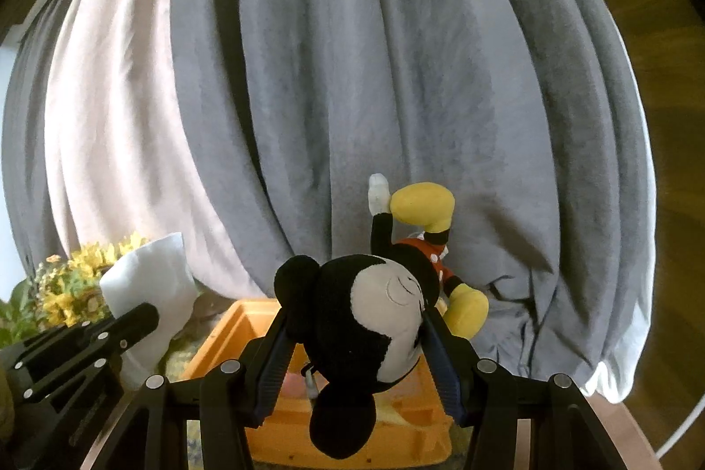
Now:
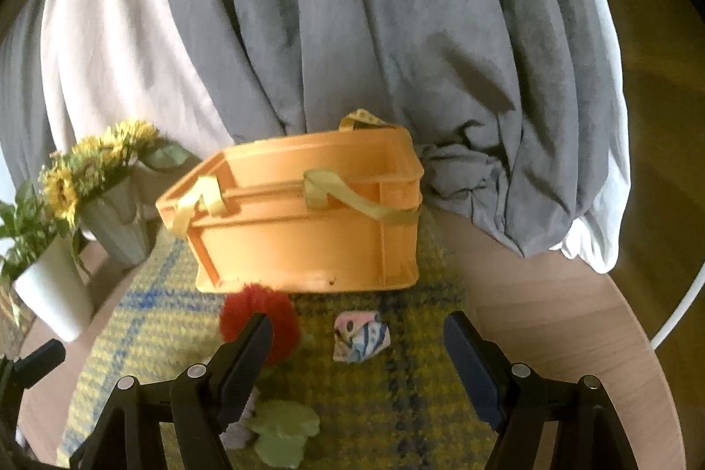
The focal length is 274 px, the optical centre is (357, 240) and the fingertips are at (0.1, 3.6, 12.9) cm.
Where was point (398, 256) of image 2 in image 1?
[435, 439]
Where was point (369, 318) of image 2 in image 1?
out of view
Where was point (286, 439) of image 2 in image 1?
out of view
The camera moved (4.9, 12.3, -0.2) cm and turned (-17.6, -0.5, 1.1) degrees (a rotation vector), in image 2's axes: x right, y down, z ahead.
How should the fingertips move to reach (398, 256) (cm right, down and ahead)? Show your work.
Same point in image 1: (435, 439)
Lens distortion: too large to triangulate
Depth by eye ≈ 29.7 cm
Right of the camera = (x - centre x) * depth / focal length = (398 - 357) * 29.7 / 274 = 4.4 cm
Down from the camera = (y - centre y) * depth / focal length = (256 - 240) * 29.7 / 274 = 1.7 cm
Offset = (right, down, depth) - fingertips = (4.4, 1.7, 29.7) - (0.1, 3.6, 12.9) = (4.3, -1.9, 16.8) cm
Is that point where the fingertips would close? no
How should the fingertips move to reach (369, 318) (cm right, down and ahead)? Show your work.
Same point in image 1: out of view, so can't triangulate
Depth by eye ≈ 23.8 cm
Right of the camera = (x - centre x) * depth / focal length = (369 - 357) * 23.8 / 274 = 1.0 cm
Down from the camera = (y - centre y) * depth / focal length = (318 - 240) * 23.8 / 274 = 6.8 cm
Offset = (right, down, depth) - fingertips = (1.0, 6.8, 23.8) - (0.1, 3.6, 12.9) = (0.9, 3.2, 10.9) cm
Is that point where the fingertips would close? no
